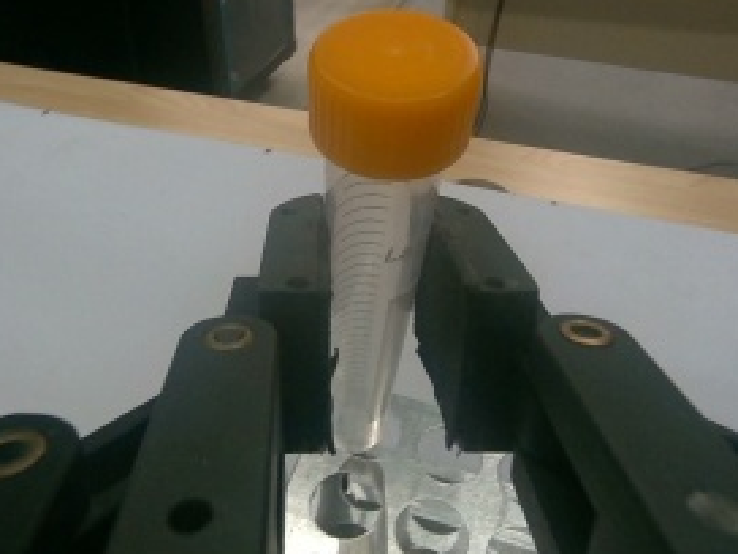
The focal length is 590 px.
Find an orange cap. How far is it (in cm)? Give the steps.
Position in the image: (392, 63)
Edges: (310, 95), (478, 95)
Span in the image = 478 − 310 = 168 px
Physical span ≈ 1.9 cm
Depth = focal length × physical span ÷ span in the image = 590 × 1.9 ÷ 168 = 6.7 cm
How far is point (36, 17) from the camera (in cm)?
123.1
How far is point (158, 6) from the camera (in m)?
1.454
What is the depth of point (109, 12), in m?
1.408
